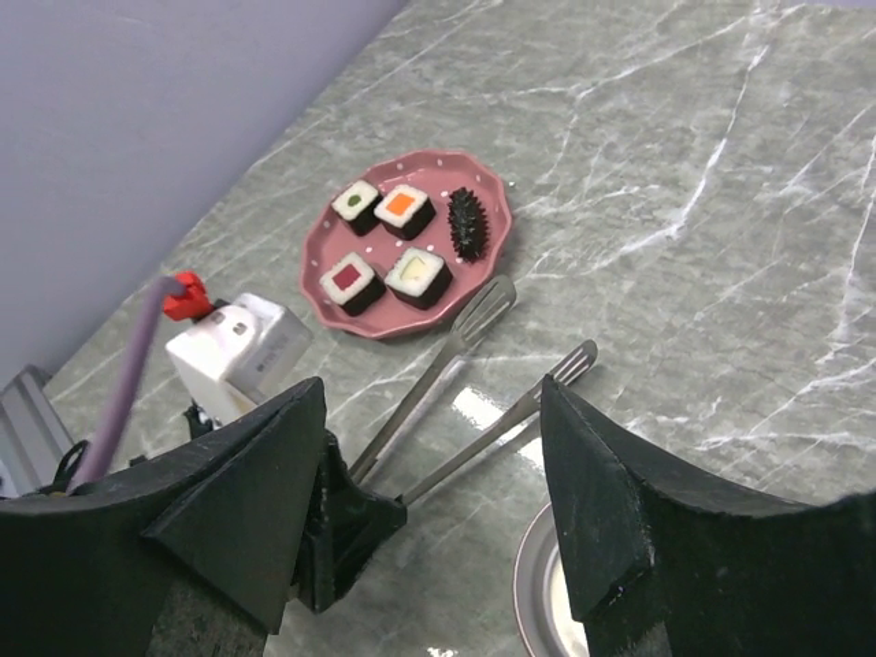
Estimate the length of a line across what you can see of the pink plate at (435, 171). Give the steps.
True size: about 19.4 cm
Edge pixels: (325, 325), (484, 166)
Apparent size = sqrt((484 - 325)^2 + (325 - 166)^2) = 225 px
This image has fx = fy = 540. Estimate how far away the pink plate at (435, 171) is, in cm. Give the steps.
Depth = focal length * true size / apparent size = 540 * 19.4 / 225 = 46.6 cm
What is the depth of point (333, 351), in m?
0.46
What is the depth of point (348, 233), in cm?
50.7
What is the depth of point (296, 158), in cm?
61.4
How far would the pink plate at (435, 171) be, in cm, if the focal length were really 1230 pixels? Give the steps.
Depth = focal length * true size / apparent size = 1230 * 19.4 / 225 = 106.1 cm
